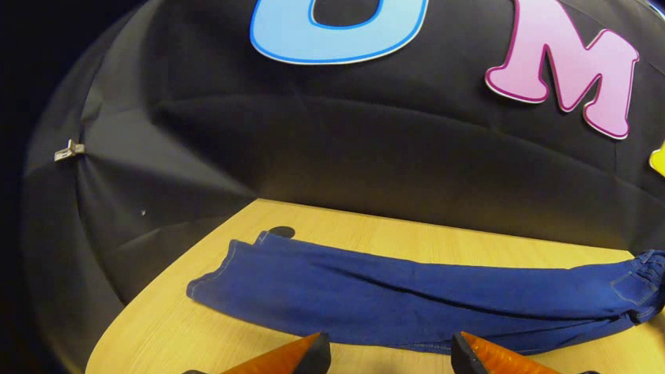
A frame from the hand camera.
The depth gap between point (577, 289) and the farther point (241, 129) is nine inches.
